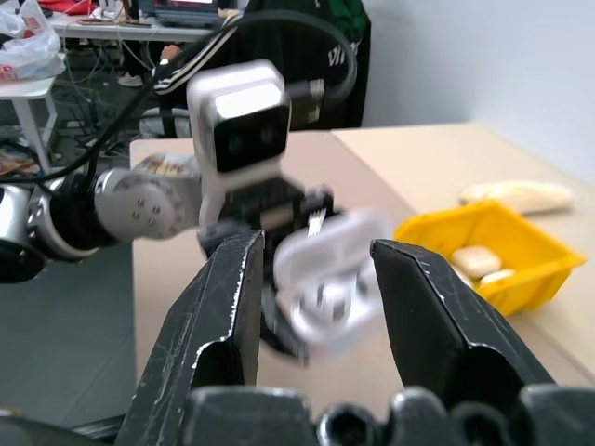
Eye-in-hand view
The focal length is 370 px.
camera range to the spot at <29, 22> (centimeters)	127.0
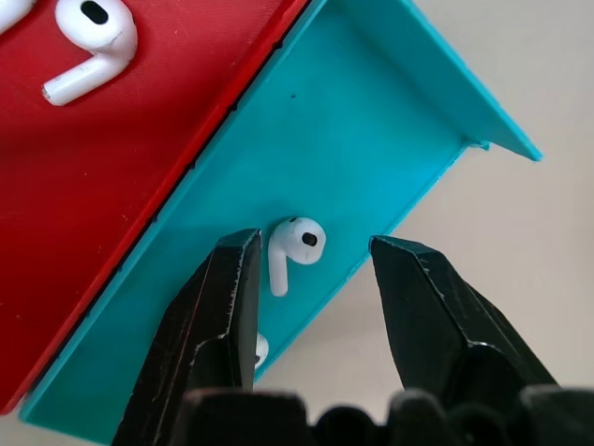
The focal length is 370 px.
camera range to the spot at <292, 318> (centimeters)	13.8
